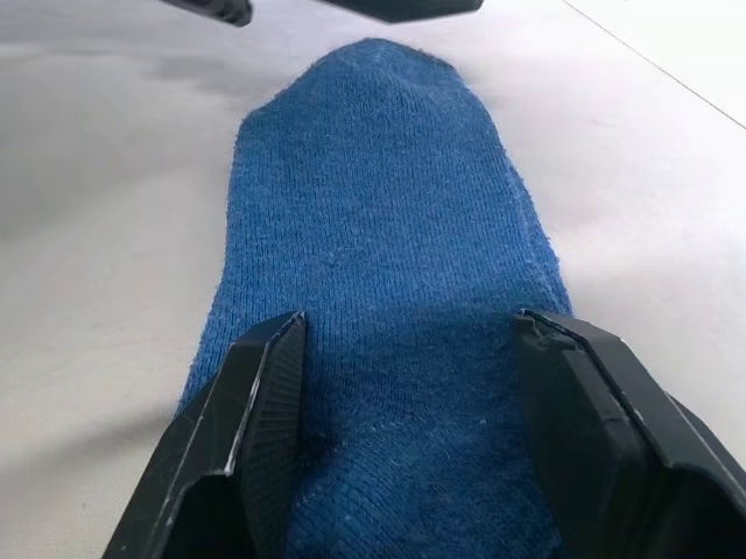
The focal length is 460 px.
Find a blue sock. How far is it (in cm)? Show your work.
Position in the image: (381, 218)
Opposite edges: (216, 295), (569, 307)
Apparent size = √((569 - 216)² + (307 - 295)²) = 353 px
Real size ≈ 8.2 cm
Distance = focal length · real size / apparent size = 460 · 8.2 / 353 = 10.7 cm
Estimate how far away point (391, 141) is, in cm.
13.0
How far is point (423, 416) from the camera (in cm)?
9.0
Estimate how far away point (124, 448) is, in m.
0.090
